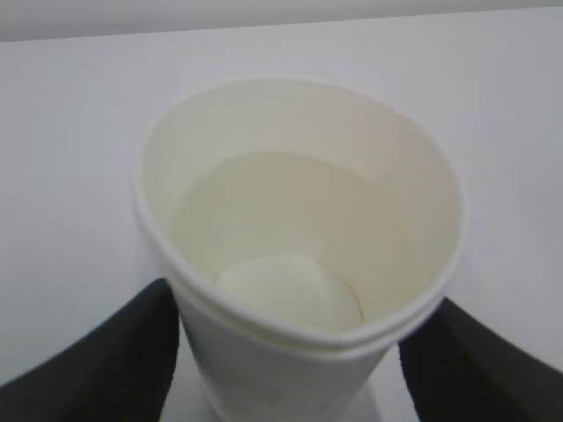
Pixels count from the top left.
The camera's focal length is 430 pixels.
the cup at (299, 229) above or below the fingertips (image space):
above
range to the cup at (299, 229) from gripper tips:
1.5 in
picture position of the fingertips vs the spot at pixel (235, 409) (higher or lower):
higher
